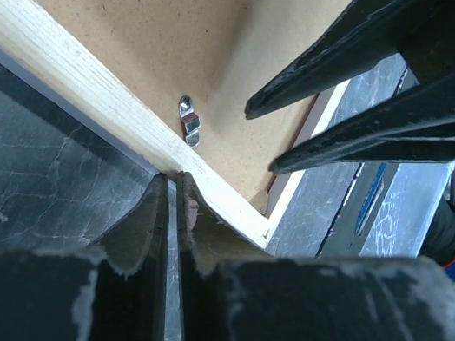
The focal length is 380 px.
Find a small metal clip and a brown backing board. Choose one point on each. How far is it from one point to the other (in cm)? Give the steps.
Small metal clip: at (189, 119), depth ≈ 15.6 cm
Brown backing board: at (194, 4), depth ≈ 14.3 cm
Difference across the image ≈ 4.3 cm
Depth difference = 15.6 - 14.3 = 1.3 cm
Straight-line distance = √(difference across the image² + depth difference²) = √(4.3² + 1.3²) = 4.5 cm
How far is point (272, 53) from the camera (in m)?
0.189
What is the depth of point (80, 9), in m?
0.111
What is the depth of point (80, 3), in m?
0.111
